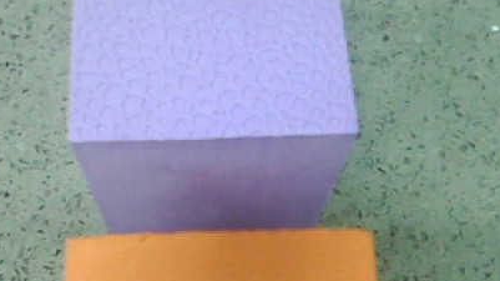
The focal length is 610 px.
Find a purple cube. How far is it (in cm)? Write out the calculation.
Location: (216, 121)
Edge pixels: (71, 86), (352, 86)
Apparent size = 352 - 71 = 281 px
Physical size ≈ 6.0 cm
Distance = focal length × physical size / apparent size = 610 × 6.0 / 281 = 13.0 cm
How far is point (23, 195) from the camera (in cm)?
18.5
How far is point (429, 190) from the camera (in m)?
0.187
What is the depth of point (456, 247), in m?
0.181
